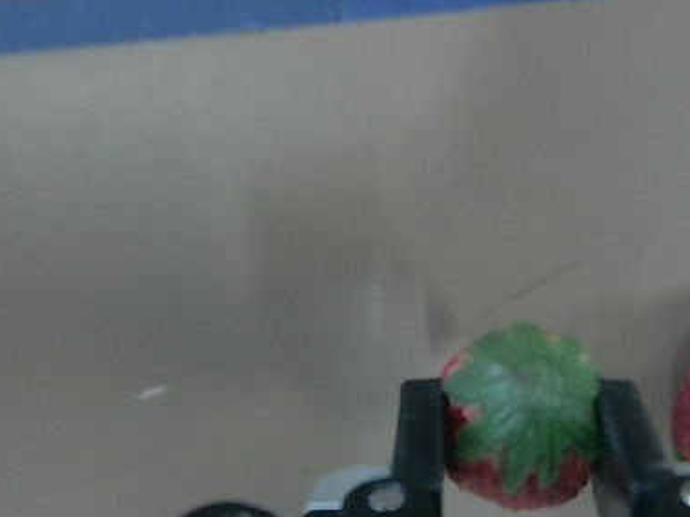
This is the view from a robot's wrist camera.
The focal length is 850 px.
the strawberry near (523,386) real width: 1.0 in
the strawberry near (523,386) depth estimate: 5.8 in
